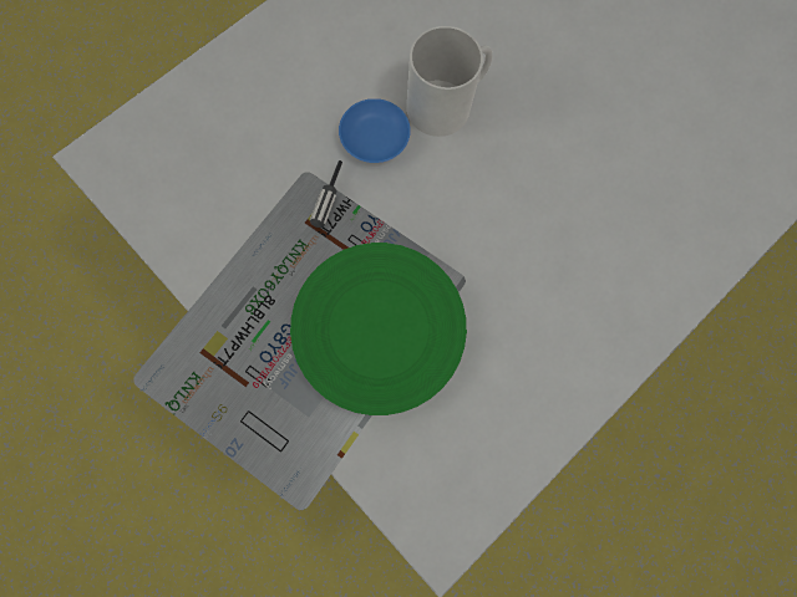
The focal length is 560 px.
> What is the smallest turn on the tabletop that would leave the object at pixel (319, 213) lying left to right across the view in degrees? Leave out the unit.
72
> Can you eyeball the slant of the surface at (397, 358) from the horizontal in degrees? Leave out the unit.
0
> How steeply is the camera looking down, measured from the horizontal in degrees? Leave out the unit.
76
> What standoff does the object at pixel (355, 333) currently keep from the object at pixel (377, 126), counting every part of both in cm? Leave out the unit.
12
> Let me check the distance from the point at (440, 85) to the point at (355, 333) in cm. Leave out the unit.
40
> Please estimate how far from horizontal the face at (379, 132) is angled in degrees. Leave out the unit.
0
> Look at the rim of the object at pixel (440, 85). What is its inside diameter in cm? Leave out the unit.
9
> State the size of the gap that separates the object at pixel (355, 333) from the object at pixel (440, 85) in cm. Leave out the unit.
19
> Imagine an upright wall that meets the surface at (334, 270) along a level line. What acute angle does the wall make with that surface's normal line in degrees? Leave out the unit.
22
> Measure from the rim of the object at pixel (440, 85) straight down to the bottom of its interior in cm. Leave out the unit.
11
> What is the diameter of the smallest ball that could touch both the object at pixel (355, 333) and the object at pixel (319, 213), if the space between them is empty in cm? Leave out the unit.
5
